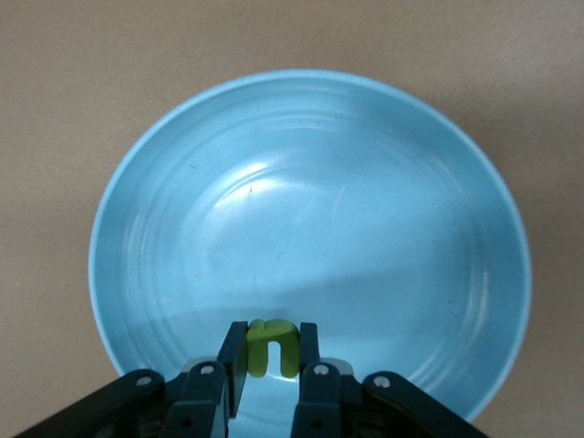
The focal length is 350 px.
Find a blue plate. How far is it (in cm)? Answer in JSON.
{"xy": [295, 195], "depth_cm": 17.2}
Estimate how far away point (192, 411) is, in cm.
9.0
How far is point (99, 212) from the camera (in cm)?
15.8
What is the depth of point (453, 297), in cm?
17.3
